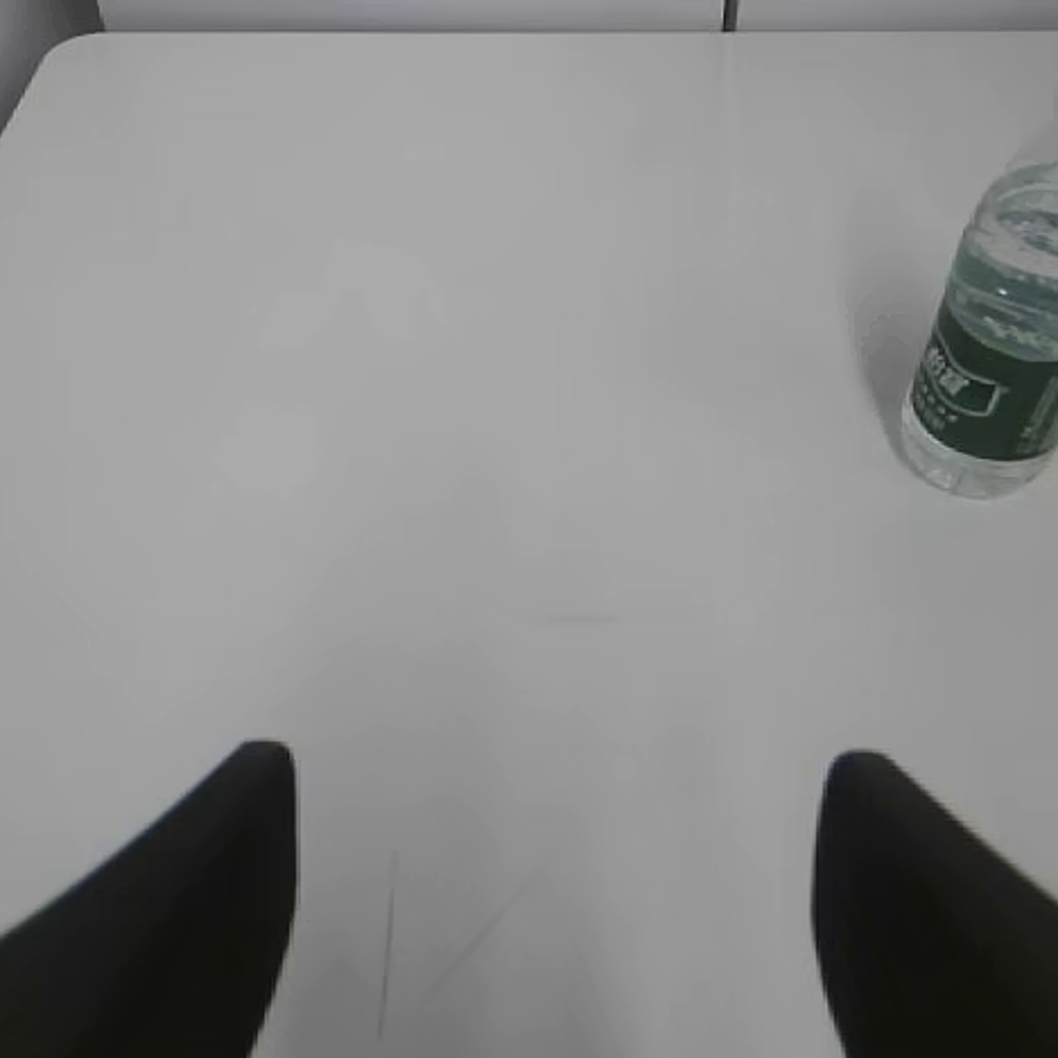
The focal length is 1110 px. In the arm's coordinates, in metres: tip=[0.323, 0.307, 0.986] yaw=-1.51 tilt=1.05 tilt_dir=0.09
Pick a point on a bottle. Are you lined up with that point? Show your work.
Bottle: pixel (1025, 304)
Where the gripper would land if lowered vertically: below the picture
Offset right in the picture: about 0.149 m
Offset up in the picture: about 0.241 m
Picture right, in the arm's axes = (cos(yaw), sin(yaw)) = (cos(-1.51), sin(-1.51)) = (0.061, -0.998)
Picture up, in the arm's axes = (-sin(yaw), cos(yaw)) = (0.998, 0.061)
Move = offset right * picture right + offset up * picture up = 0.149 * (0.061, -0.998) + 0.241 * (0.998, 0.061) = (0.250, -0.134) m
New position = tip + move = (0.323, 0.307) + (0.250, -0.134) = (0.573, 0.173) m
Distance to move = sqrt(0.250^2 + (-0.134)^2) = 0.284 m
Lined up (within 0.02 m)? 0.284 >= 0.02, so no
